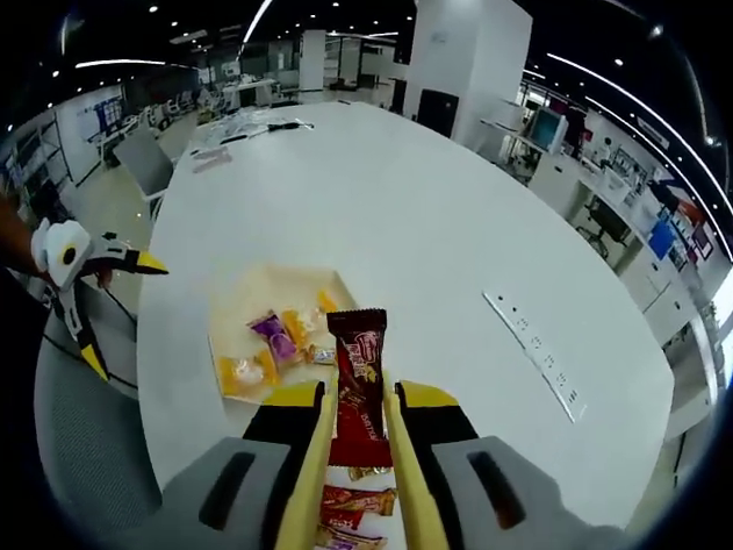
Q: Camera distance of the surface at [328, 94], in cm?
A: Roughly 452.4 centimetres.
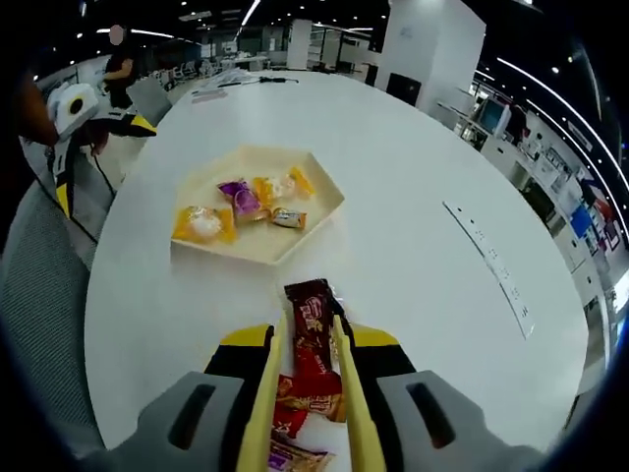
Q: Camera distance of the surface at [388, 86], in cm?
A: Roughly 201.5 centimetres.
